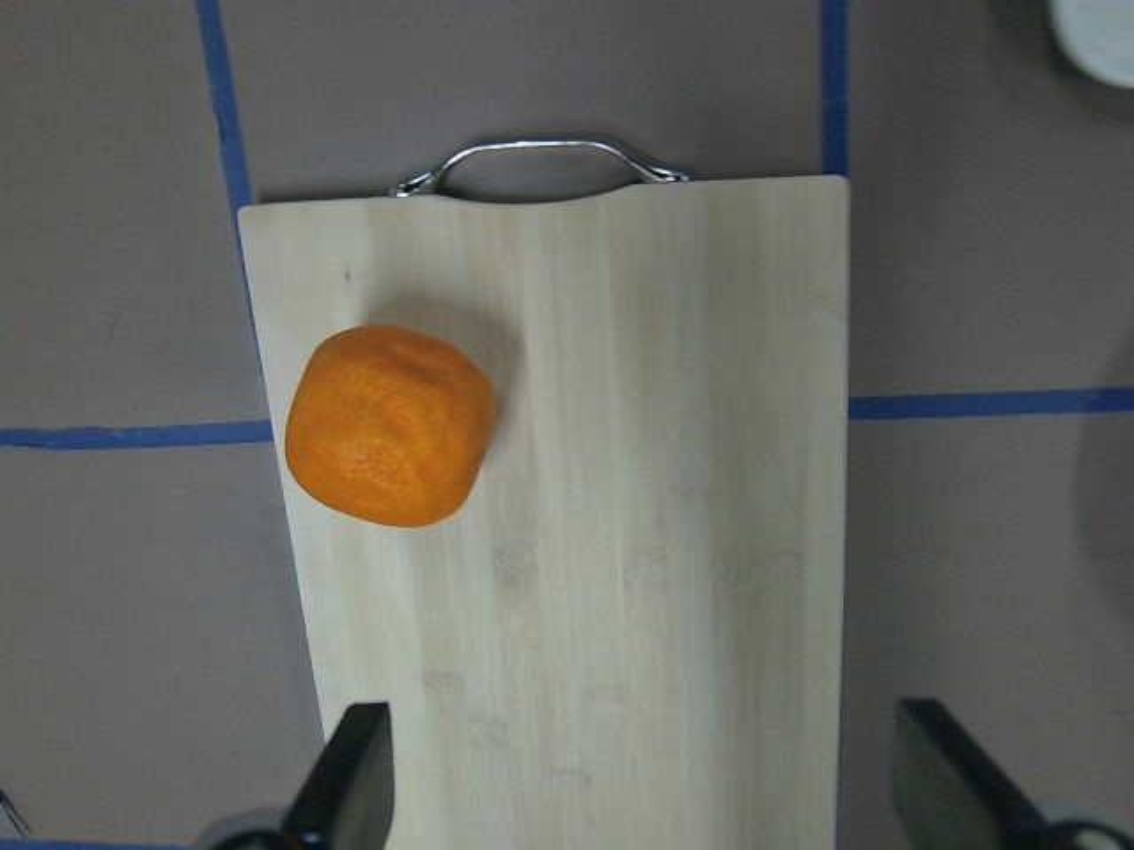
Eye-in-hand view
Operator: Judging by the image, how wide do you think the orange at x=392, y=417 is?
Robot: About 6.8 centimeters
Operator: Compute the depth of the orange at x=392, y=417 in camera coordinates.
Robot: About 28.4 centimeters
